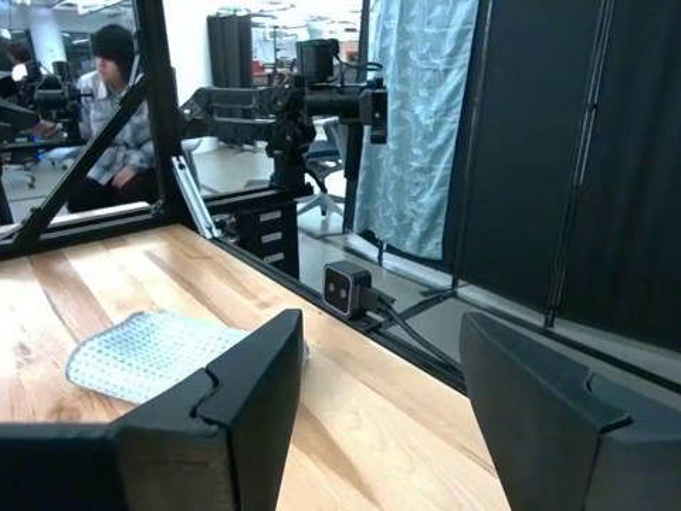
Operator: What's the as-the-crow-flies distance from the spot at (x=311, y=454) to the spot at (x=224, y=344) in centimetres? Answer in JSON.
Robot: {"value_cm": 13}
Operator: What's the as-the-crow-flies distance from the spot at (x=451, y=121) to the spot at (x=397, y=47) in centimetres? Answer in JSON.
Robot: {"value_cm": 46}
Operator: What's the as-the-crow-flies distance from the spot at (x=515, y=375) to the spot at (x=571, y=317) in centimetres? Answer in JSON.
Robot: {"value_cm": 210}
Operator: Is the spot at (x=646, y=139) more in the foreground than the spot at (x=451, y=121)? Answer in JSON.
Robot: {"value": true}
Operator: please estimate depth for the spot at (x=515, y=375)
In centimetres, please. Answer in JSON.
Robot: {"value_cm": 8}
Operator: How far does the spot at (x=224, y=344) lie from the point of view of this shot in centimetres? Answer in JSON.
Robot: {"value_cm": 40}
